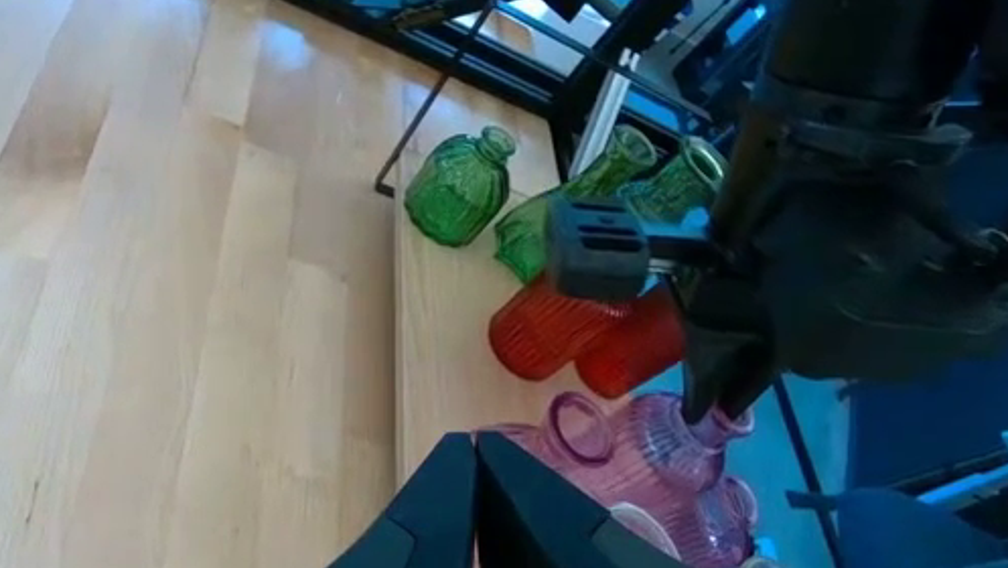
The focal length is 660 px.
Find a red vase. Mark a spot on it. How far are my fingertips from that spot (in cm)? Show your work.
Where the fingertips would meet: at (468, 458), depth ≈ 11.0 cm
Red vase: at (548, 325), depth ≈ 43.6 cm
Forward = object depth - fingertip depth = 43.6 - 11.0 = 32.6 cm
Right of the fingertips ≈ 8.3 cm
Down from the fingertips ≈ -3.1 cm
Distance = sqrt(forward^2 + right^2 + down^2) = sqrt(32.6^2 + 8.3^2 + (-3.1)^2) = 33.8 cm
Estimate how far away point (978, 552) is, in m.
1.244
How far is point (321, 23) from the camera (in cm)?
63.2
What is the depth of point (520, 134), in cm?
70.7
